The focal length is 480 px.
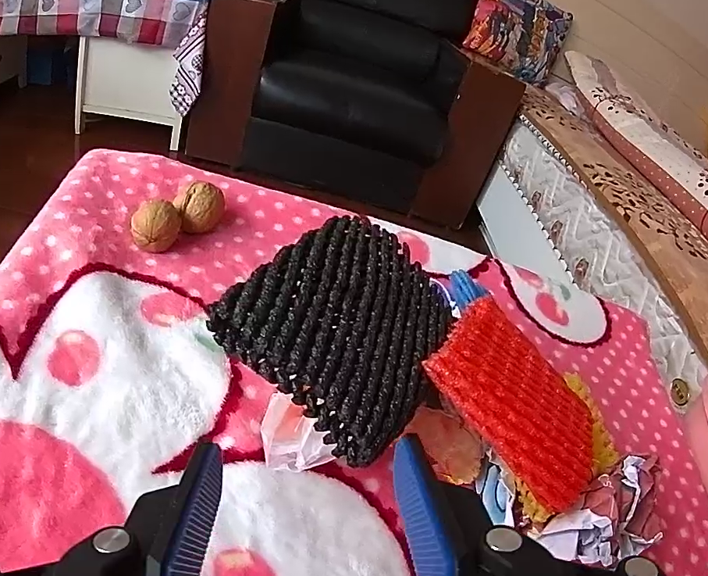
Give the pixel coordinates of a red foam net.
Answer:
(511,408)

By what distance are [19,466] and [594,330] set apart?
1.380ft

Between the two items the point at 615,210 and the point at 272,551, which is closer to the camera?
the point at 272,551

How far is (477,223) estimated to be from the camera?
5.119 ft

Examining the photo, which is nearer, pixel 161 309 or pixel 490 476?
pixel 490 476

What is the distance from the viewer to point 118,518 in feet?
0.523

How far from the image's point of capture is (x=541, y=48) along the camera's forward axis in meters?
1.549

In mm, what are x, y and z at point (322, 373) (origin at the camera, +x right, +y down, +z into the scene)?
(-10, 28, 156)

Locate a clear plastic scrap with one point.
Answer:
(293, 435)

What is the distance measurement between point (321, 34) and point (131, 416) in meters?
1.624

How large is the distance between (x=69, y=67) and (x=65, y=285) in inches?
75.54

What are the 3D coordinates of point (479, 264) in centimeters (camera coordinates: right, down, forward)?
(10.3, -2.0, 38.6)

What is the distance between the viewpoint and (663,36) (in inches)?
62.01

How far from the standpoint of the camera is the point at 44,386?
0.190m

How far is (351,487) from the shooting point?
0.210m

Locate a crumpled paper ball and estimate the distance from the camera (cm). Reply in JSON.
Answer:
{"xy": [613, 506], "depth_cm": 17.6}

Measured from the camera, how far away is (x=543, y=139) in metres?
1.158

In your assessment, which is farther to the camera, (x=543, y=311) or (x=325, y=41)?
(x=325, y=41)

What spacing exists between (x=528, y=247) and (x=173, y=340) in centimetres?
106.2

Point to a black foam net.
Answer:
(332,334)

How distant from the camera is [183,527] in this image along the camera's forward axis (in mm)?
78
